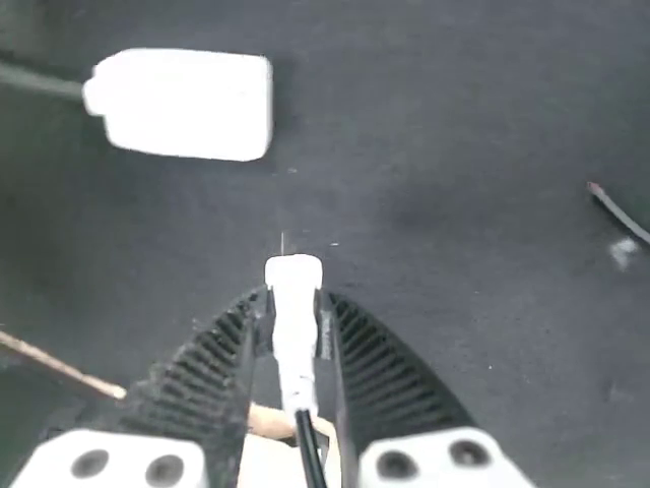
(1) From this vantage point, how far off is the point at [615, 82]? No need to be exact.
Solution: around 149 mm
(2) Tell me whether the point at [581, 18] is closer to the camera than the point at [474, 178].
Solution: yes
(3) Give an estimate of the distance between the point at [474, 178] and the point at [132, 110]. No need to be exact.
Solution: around 120 mm
